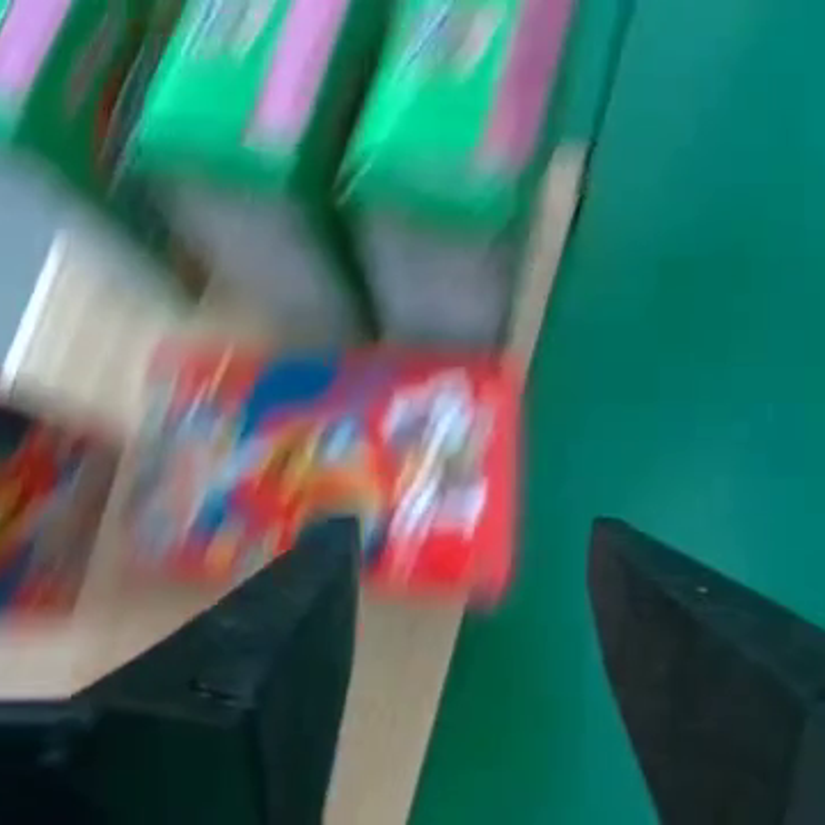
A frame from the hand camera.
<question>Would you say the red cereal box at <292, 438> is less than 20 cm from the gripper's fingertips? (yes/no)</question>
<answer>Yes</answer>
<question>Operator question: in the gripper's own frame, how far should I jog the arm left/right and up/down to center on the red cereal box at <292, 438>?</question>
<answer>4.6 cm left / 2.9 cm down</answer>
